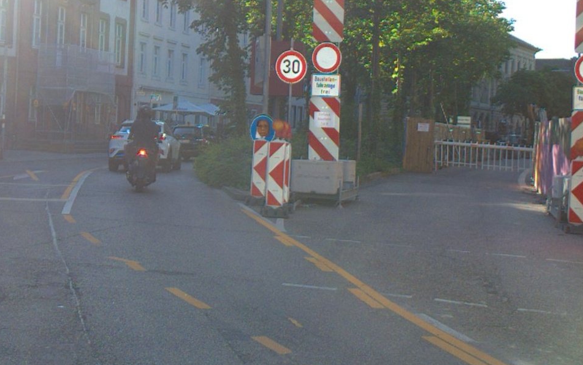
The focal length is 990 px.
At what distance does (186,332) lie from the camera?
6.84 m

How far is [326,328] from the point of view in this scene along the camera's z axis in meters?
7.30

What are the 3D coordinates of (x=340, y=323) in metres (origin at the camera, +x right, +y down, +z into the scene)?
(0.36, 0.99, 7.42)

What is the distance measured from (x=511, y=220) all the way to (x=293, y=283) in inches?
354

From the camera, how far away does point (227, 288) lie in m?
8.74

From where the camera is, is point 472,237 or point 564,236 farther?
point 564,236

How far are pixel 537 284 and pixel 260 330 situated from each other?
3.96 meters

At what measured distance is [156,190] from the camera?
65.0 feet

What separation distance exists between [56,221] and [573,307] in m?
7.02

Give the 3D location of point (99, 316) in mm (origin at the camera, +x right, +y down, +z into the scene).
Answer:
(-1408, 931, 7217)

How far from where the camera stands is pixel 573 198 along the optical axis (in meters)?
17.1

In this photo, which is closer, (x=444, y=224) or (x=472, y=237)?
(x=472, y=237)

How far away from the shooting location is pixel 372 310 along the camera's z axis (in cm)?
819

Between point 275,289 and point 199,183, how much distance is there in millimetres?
13848

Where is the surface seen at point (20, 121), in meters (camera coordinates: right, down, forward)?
(-12.79, -2.74, 45.92)

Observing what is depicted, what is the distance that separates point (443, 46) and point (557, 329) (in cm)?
4307

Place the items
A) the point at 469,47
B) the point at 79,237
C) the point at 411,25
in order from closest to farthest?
the point at 79,237 < the point at 411,25 < the point at 469,47

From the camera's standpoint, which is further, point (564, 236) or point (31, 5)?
point (31, 5)

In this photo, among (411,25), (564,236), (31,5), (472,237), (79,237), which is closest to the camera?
(79,237)

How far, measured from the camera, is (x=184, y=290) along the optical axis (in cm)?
852

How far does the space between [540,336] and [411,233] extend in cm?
674

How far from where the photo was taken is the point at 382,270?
1048 cm

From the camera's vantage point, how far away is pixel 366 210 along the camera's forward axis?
704 inches
